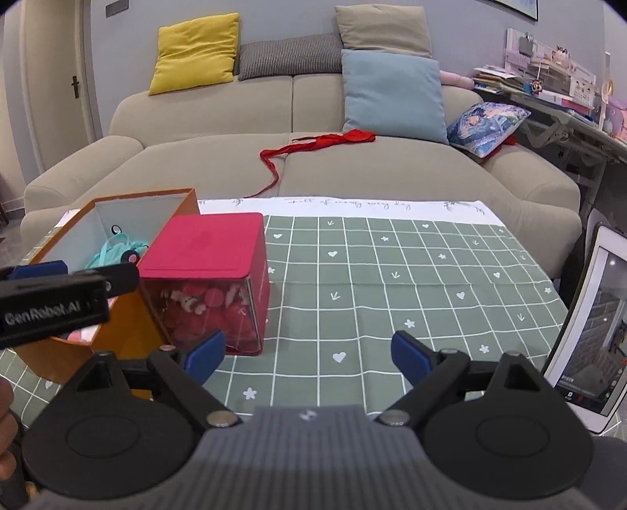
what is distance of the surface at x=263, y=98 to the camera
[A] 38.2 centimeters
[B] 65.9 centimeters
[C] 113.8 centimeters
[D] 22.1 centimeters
[C] 113.8 centimeters

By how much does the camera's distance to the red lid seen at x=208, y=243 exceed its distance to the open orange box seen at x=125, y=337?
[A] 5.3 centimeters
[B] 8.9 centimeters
[A] 5.3 centimeters

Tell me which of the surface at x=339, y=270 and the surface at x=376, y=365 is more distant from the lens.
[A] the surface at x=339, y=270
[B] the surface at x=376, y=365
[A] the surface at x=339, y=270

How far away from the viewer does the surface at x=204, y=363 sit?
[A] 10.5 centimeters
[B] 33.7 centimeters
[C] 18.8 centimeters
[A] 10.5 centimeters

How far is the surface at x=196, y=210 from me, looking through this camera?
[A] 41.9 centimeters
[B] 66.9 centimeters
[A] 41.9 centimeters

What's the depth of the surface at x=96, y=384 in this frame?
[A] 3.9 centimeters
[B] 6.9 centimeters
[B] 6.9 centimeters

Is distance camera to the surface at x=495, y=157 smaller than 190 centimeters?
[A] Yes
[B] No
[A] Yes

